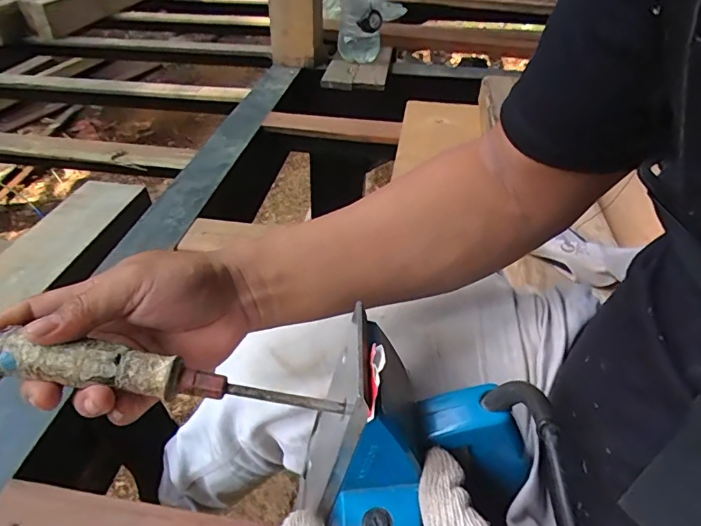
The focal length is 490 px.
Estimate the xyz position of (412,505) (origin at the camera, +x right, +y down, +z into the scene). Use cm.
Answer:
(3.4, 13.3, 26.9)

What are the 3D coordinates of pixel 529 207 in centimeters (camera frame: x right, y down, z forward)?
(12.6, -3.9, 34.9)

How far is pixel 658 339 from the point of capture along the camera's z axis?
220 mm

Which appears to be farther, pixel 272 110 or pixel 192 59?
pixel 192 59

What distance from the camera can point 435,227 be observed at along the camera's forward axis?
1.115ft

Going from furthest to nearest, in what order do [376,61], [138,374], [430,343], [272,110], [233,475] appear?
1. [376,61]
2. [272,110]
3. [233,475]
4. [430,343]
5. [138,374]

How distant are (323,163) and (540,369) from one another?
157.7 cm

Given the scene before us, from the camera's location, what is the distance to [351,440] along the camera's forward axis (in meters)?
0.26

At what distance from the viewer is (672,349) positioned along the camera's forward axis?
213 millimetres

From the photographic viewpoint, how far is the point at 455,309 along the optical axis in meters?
0.41

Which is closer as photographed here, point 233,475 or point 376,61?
point 233,475

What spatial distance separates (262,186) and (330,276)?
39.53 inches

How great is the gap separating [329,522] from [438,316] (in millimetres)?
182

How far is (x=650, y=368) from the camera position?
21.8 centimetres

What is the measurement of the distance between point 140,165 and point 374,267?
48.34 inches

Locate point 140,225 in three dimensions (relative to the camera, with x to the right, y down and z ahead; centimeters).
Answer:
(-38.5, -7.0, 87.8)

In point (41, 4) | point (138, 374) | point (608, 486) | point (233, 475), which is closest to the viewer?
point (608, 486)

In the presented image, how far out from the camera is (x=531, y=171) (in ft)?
1.07

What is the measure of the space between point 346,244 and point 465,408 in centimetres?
12.9

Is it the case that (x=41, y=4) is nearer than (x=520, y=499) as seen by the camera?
No

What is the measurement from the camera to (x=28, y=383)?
251 mm

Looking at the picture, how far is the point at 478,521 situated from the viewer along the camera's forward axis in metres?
0.25

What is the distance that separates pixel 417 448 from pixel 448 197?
0.17 metres
